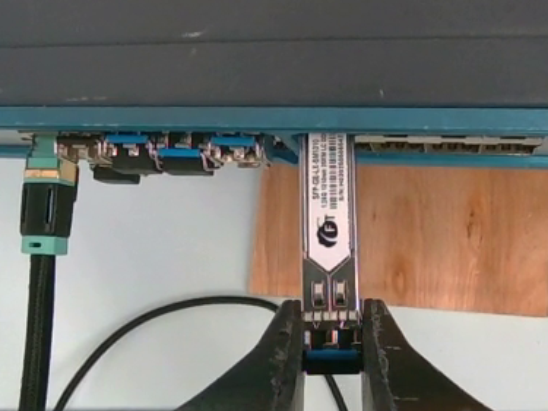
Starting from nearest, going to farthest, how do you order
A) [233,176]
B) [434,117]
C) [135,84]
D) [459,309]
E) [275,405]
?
[275,405] < [434,117] < [135,84] < [459,309] < [233,176]

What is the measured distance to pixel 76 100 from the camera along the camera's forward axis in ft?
0.497

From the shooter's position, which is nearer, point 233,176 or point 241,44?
point 241,44

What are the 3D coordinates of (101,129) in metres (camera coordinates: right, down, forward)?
(-0.043, -0.019, 0.152)

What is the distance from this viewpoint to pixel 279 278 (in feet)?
1.418

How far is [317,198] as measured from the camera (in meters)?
0.146

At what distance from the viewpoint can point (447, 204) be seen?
41.3 cm

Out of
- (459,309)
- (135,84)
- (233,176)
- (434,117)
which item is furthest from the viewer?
(233,176)

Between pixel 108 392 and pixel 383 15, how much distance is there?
40.7cm

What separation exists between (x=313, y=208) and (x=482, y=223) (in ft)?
0.971

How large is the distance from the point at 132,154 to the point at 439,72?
8.2 centimetres

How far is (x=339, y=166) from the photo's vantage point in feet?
0.479

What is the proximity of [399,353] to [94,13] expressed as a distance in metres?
0.115

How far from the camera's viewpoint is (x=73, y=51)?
0.505 feet

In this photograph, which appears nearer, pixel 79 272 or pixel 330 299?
pixel 330 299

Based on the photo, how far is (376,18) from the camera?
0.132 m

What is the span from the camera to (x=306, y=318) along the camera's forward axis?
14.0 centimetres

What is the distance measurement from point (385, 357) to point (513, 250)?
0.339 m

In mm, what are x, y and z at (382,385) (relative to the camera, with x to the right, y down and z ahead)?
(17, 28, 85)

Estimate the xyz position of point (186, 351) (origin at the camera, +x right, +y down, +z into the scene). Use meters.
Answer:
(-0.067, 0.114, 0.449)

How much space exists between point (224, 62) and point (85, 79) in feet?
0.121

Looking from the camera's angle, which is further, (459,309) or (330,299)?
(459,309)

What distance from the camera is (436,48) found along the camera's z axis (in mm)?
126
